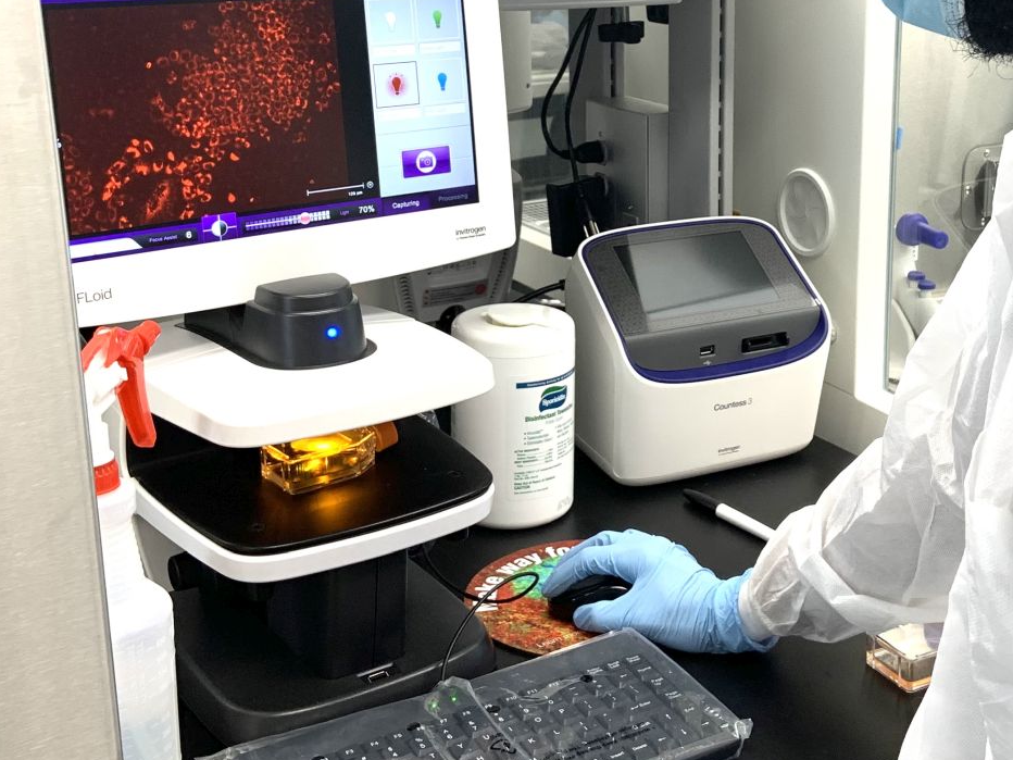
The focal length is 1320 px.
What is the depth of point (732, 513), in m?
1.353
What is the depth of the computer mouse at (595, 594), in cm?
118.7
